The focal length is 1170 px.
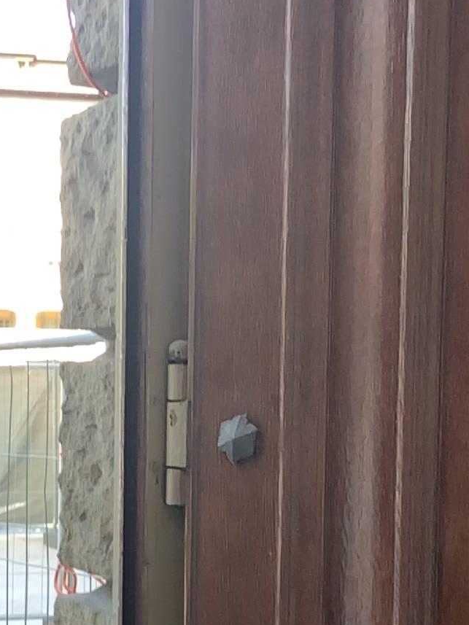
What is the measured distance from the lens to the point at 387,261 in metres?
1.45

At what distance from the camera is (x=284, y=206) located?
153 cm

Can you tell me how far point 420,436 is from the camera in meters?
1.42

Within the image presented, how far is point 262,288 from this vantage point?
154 cm

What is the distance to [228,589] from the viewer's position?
60.4 inches

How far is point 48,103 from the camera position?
8.27 ft

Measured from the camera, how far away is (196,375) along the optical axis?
1590 mm

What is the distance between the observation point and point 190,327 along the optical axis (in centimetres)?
160

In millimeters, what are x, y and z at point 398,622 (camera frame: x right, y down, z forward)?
(202, 380, 1407)

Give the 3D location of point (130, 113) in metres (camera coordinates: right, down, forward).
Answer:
(-0.15, -0.28, 1.71)

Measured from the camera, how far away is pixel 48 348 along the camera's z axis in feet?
8.19

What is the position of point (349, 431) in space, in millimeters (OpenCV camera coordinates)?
(145, 149, 1463)
